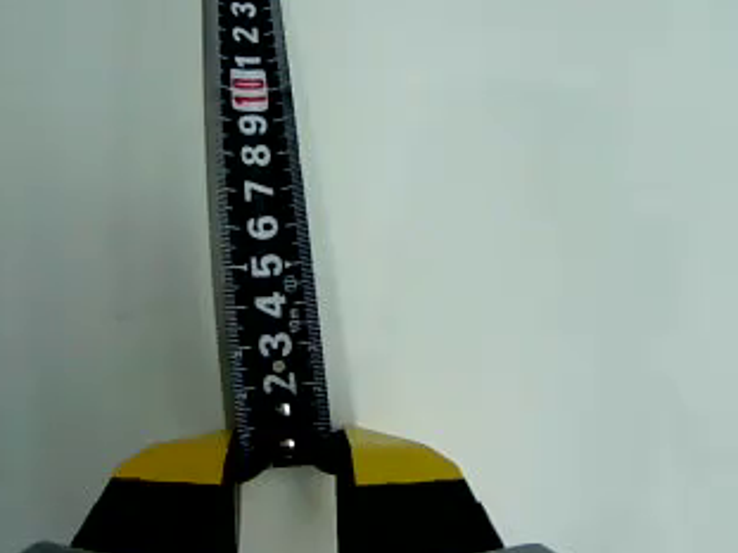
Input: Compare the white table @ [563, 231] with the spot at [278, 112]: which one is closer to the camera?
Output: spot at [278, 112]
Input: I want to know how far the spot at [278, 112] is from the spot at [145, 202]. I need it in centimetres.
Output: 4.7
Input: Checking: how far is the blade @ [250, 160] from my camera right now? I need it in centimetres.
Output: 12.6
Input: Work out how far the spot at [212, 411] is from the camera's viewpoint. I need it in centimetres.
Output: 13.0
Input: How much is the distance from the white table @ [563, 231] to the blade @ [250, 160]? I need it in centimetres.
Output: 9.8
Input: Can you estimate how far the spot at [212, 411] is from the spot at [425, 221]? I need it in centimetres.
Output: 8.0
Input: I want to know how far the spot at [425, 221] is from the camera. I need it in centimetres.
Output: 14.5
